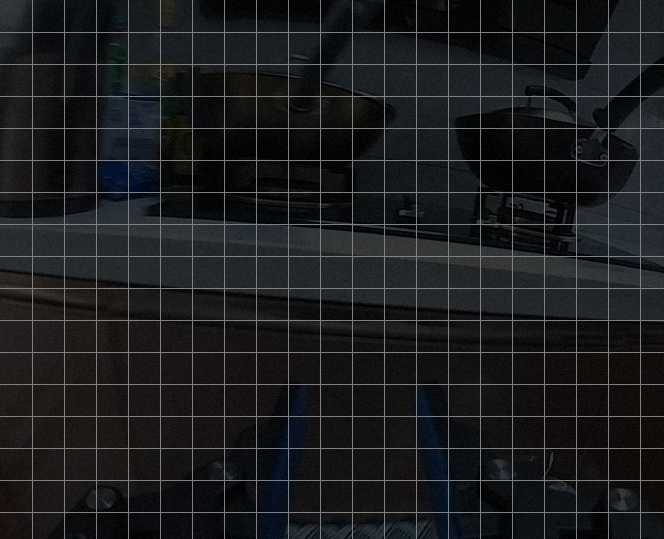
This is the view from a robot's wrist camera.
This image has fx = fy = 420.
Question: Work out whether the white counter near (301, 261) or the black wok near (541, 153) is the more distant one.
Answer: black wok

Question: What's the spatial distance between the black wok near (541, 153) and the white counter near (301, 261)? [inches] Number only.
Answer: 15

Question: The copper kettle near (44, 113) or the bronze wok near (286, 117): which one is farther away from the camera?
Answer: bronze wok

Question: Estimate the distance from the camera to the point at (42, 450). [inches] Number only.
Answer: 16

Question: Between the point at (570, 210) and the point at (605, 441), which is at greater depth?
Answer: point at (570, 210)

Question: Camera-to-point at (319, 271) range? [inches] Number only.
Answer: 13

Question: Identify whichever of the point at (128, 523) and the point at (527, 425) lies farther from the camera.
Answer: point at (527, 425)

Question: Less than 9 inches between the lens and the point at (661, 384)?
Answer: no

